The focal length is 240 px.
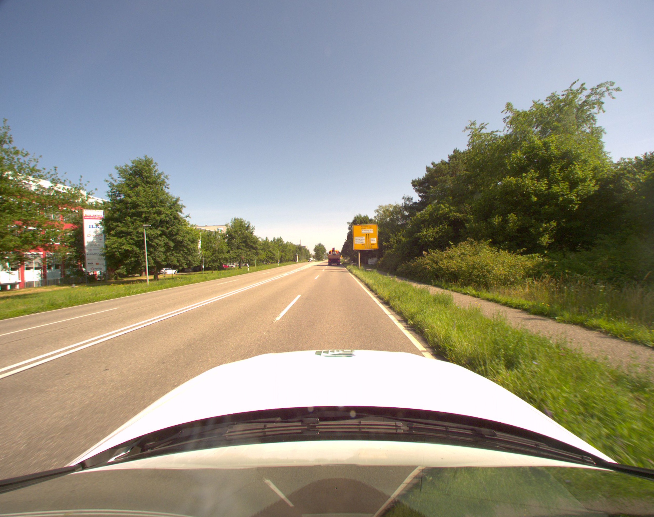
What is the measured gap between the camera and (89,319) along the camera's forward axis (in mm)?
7094

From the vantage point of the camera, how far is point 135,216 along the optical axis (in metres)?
25.8

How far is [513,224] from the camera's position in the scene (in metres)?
14.2

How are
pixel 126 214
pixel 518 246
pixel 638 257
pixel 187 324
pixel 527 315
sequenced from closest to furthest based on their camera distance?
pixel 187 324 < pixel 527 315 < pixel 638 257 < pixel 518 246 < pixel 126 214

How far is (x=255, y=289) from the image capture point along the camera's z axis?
12.6m

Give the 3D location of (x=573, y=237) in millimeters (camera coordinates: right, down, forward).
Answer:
(13931, -1122, 14067)

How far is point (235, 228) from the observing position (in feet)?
182

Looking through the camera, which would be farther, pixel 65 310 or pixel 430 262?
pixel 430 262

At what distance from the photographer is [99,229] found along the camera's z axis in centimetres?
3180

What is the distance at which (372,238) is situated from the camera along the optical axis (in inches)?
1249

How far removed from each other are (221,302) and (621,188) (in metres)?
19.7

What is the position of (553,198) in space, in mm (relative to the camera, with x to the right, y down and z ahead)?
(12674, -3300, 13946)

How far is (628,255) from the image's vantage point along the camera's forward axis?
8801mm

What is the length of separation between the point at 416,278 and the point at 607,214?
33.4ft

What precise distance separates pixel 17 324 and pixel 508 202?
23204mm

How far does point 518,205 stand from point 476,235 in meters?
3.04

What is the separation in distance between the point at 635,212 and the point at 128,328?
18807 mm

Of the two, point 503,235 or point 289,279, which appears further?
point 289,279

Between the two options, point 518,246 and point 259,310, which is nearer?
point 259,310

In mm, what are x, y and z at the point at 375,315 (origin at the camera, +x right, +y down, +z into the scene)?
(1151, 1506, 6379)

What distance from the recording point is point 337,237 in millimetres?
32029

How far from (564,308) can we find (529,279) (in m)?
3.09

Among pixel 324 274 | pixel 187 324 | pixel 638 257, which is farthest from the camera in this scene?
pixel 324 274
